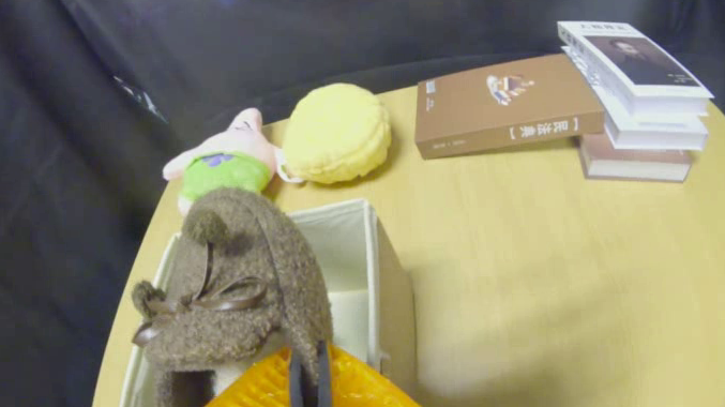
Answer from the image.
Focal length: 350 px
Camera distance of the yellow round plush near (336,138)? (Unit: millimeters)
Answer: Roughly 447 mm.
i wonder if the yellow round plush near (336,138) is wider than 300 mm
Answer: No.
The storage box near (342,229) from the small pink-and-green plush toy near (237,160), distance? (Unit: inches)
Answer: Roughly 11.5 in.
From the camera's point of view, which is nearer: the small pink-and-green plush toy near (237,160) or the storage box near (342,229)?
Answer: The storage box.
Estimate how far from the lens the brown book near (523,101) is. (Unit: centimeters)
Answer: Roughly 40.0 cm.
